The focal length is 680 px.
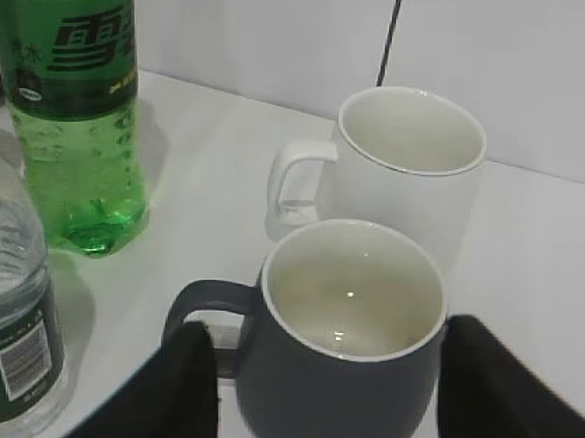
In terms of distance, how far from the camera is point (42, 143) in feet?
1.048

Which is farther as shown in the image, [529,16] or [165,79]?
[165,79]

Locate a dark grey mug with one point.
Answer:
(343, 356)

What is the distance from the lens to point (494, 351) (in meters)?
0.101

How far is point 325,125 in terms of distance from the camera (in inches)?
19.25

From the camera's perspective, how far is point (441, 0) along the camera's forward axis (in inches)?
16.42

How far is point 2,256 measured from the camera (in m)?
0.230

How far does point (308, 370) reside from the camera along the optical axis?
0.246 metres

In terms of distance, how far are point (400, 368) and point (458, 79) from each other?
10.12 inches

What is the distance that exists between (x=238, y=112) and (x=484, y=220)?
0.611 ft

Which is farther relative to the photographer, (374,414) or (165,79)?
(165,79)

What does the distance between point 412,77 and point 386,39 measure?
30 millimetres

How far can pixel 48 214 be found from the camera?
349 mm

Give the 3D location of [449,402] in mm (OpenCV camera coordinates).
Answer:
(25, 30, 109)

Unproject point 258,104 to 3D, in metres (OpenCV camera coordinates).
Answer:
(-0.024, -0.082, 0.497)

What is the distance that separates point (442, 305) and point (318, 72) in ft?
0.838

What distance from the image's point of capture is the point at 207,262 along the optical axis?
373 millimetres

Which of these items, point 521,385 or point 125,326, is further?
point 125,326
